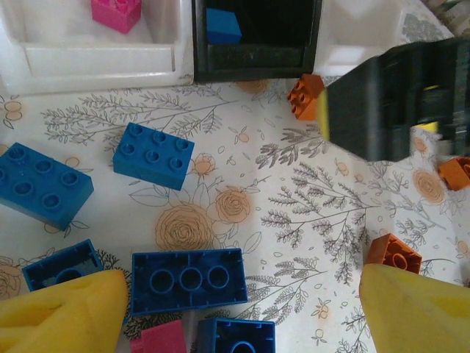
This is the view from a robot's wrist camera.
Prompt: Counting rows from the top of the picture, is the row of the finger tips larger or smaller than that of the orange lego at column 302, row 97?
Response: larger

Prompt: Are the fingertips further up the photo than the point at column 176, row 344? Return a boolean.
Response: true

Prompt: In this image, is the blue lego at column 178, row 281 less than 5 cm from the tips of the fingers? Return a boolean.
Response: false

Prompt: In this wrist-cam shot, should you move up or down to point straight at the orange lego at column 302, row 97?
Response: up

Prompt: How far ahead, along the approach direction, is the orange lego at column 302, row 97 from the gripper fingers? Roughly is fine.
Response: 20 cm

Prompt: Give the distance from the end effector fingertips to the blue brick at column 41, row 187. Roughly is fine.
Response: 13 cm

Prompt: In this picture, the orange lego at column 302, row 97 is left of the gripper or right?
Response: right

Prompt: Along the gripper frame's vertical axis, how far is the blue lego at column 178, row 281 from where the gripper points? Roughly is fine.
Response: 5 cm down

